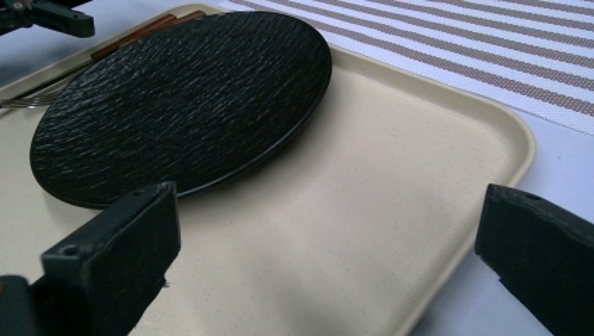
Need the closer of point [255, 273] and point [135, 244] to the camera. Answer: Point [135, 244]
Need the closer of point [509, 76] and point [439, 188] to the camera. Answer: Point [439, 188]
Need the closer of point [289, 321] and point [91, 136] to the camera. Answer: Point [289, 321]
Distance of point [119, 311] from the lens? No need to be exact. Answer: 6 centimetres
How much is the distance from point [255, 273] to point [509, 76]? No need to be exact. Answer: 20 centimetres
